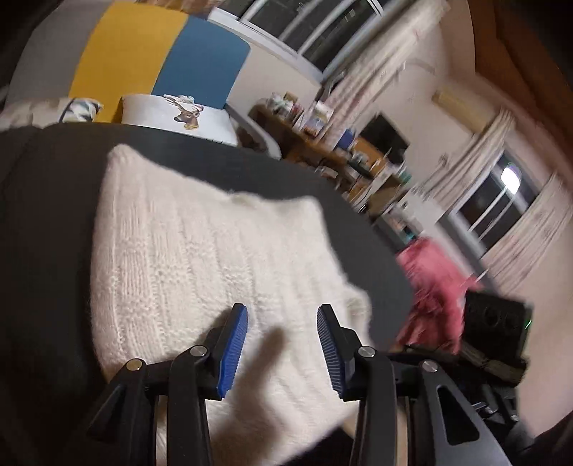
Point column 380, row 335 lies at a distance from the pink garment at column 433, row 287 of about 70 centimetres.
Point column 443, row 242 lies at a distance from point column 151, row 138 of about 295 centimetres.
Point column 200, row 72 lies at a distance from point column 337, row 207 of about 82 centimetres.
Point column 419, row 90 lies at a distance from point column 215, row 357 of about 317 centimetres.
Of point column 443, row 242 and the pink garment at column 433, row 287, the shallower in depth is the pink garment at column 433, row 287.
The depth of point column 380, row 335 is 31 centimetres.
